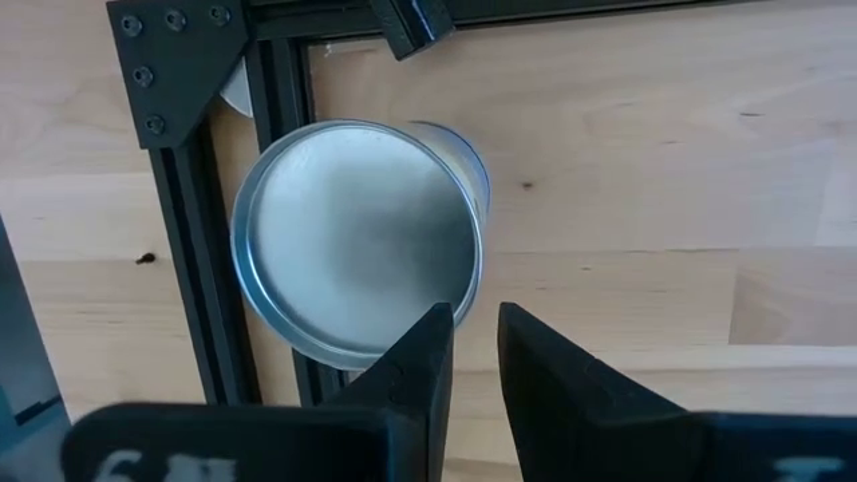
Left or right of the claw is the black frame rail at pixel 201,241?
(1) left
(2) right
(1) left
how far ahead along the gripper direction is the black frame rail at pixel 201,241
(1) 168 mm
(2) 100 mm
(2) 100 mm
